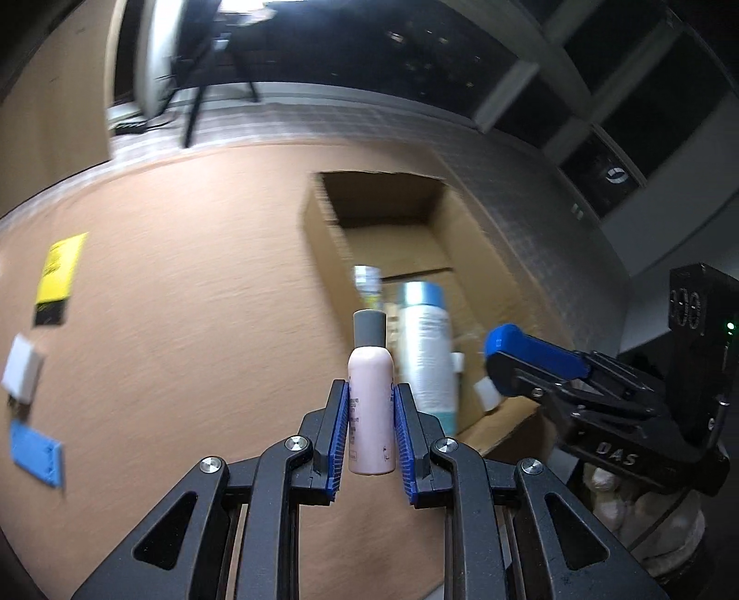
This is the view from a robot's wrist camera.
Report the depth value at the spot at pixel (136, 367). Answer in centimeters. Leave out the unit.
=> 15.6
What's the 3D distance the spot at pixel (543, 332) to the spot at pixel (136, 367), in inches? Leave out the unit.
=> 18.6
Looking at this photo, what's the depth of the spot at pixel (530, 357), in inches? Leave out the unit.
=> 6.8
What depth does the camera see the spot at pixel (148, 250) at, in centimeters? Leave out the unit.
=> 19.5
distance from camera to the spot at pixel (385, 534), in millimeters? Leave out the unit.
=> 172
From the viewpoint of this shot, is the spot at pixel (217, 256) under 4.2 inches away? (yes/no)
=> no
